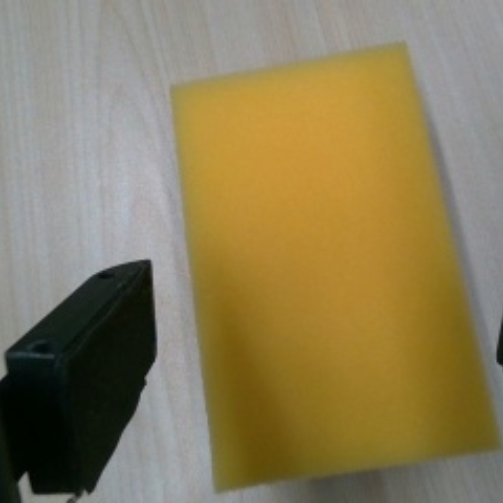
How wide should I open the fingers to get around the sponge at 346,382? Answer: From the image, the width of the sponge at 346,382 is estimated at 6.6 cm.
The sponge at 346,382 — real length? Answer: The physical length of the sponge at 346,382 comes to roughly 10.4 cm.
